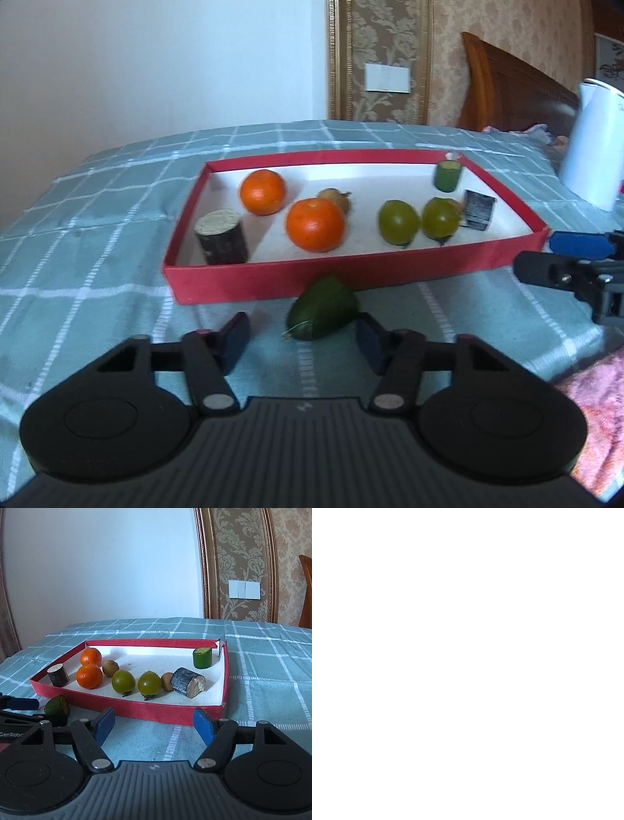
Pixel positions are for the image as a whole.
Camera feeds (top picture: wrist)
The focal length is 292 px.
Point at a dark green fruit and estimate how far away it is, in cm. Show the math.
Position in the image: (322, 309)
Opposite edges: (286, 329), (352, 289)
Span in the image = √((352 - 286)² + (329 - 289)²) = 77 px
Actual span ≈ 4.2 cm
Depth = focal length · actual span / span in the image = 292 · 4.2 / 77 = 15.9 cm
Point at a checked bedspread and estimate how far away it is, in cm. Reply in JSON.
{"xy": [98, 243], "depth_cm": 24.2}
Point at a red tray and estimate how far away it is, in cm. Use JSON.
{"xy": [351, 274], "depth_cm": 17.7}
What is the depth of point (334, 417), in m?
0.056
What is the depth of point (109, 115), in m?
0.630
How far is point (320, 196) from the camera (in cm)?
24.8
